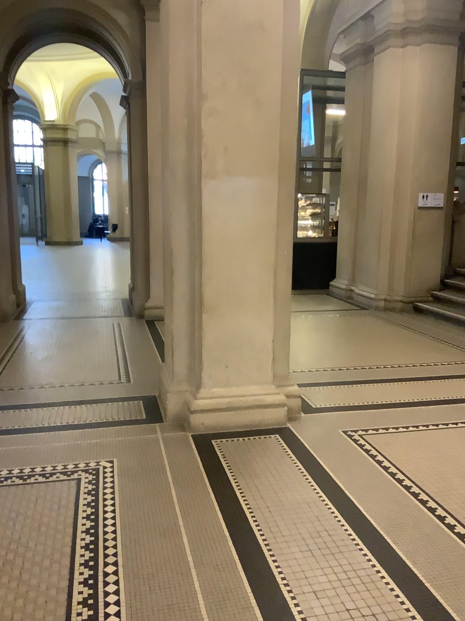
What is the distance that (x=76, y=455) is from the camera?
344cm

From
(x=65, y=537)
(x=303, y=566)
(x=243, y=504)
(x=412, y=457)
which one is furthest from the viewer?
(x=412, y=457)

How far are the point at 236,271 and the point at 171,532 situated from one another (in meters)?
1.77

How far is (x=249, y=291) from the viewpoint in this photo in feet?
12.6

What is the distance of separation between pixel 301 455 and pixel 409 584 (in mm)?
1269

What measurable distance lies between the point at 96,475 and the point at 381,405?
7.50 feet

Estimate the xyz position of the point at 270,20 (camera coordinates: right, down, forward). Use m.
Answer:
(0.25, -1.93, 3.63)

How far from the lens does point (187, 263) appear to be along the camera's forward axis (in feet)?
12.4

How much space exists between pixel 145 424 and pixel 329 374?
178cm

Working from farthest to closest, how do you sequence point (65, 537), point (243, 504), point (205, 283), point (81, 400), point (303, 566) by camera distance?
point (81, 400), point (205, 283), point (243, 504), point (65, 537), point (303, 566)

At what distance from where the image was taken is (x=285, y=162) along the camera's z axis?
12.8ft

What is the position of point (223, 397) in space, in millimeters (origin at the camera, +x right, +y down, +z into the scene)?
(-64, 616, 3902)

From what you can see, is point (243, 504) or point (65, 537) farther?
point (243, 504)

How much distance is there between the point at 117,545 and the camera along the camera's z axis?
99.2 inches

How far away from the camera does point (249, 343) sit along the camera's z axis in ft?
12.9

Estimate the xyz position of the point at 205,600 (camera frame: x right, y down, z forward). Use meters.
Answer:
(-0.11, 1.13, 2.18)

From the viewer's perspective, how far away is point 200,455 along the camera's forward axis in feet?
11.4

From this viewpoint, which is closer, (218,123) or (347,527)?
(347,527)

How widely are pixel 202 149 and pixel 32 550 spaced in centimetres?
249

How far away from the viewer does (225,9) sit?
11.4ft

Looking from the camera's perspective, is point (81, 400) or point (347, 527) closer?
point (347, 527)

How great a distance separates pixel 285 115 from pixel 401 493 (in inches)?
100

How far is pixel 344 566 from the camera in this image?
239cm
